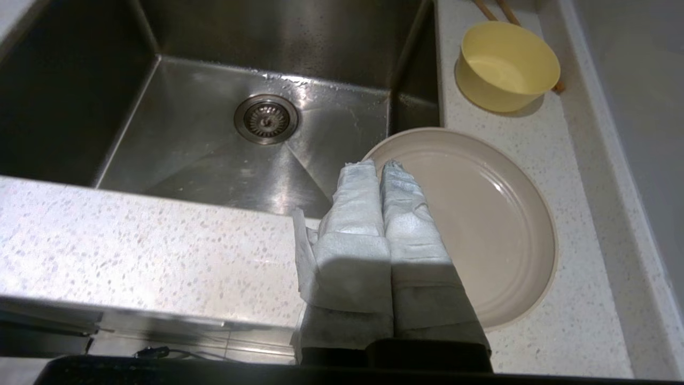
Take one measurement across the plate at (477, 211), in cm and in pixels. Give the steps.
True size ≈ 19.3 cm
Endpoints: (419, 128), (540, 301)
Size in pixels = √((540 − 419)² + (301 − 128)²) = 211 px
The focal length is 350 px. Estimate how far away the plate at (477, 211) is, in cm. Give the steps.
Depth = focal length × true size / size in pixels = 350 × 19.3 / 211 = 32.0 cm
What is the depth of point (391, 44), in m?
0.61
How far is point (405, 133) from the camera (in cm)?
34.9
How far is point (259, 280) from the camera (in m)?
0.29
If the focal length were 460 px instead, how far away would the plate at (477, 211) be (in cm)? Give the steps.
Depth = focal length × true size / size in pixels = 460 × 19.3 / 211 = 42.1 cm
